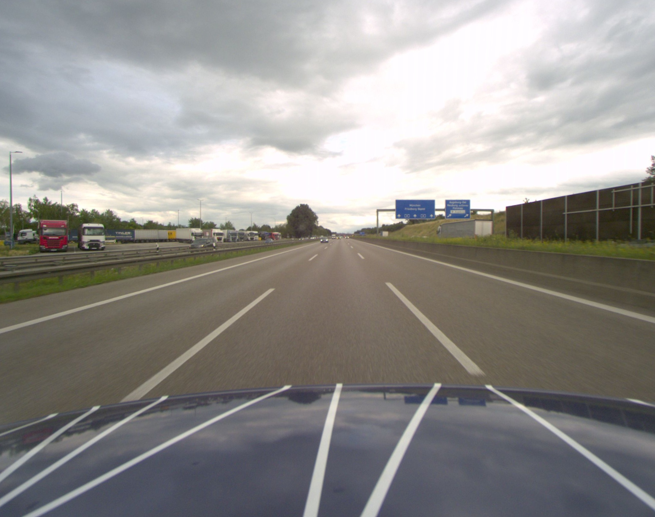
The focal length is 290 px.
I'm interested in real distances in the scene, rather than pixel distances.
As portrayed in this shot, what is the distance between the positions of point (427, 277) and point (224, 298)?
700 centimetres

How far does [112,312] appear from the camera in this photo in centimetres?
725

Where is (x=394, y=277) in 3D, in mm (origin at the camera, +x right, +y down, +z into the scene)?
(2577, 710, 11006)

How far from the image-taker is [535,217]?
151 ft

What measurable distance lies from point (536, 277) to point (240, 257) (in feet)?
72.0

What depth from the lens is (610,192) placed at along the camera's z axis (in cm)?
3251

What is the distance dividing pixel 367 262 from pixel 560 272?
10.3 meters

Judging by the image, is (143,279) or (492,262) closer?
(492,262)

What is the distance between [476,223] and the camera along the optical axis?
40.1 meters

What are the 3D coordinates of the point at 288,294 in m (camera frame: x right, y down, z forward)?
(-1.11, 1.02, 8.56)

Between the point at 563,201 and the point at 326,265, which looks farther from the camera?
the point at 563,201

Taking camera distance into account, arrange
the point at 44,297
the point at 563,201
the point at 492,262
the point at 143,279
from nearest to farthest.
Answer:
the point at 44,297 < the point at 492,262 < the point at 143,279 < the point at 563,201

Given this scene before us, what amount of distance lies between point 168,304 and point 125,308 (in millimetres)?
949

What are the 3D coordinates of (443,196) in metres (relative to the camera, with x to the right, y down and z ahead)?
(25.55, -13.58, 62.03)

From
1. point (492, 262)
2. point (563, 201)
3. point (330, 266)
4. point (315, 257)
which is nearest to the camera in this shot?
point (492, 262)

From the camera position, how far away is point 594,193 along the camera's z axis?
34543 millimetres

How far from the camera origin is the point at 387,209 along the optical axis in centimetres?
6337

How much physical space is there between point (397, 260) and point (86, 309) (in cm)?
1496

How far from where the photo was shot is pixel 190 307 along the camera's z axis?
7519 mm

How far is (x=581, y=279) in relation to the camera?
679cm

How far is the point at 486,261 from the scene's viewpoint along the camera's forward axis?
1148 cm

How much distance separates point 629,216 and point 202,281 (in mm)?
42942

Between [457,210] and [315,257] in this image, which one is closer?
[315,257]
